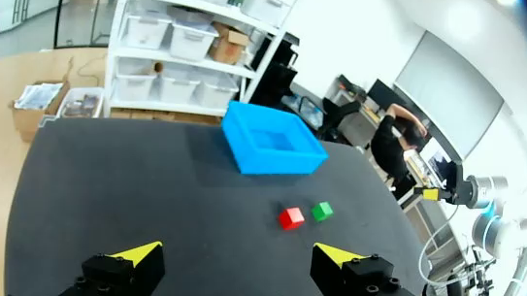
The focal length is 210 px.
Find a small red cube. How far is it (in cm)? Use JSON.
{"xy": [290, 218], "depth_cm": 34.7}
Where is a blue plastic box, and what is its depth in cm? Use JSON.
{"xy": [271, 141], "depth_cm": 54.2}
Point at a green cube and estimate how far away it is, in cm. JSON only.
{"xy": [322, 212], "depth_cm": 40.0}
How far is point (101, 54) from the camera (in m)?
1.912
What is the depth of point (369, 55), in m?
2.080
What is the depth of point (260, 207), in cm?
37.3
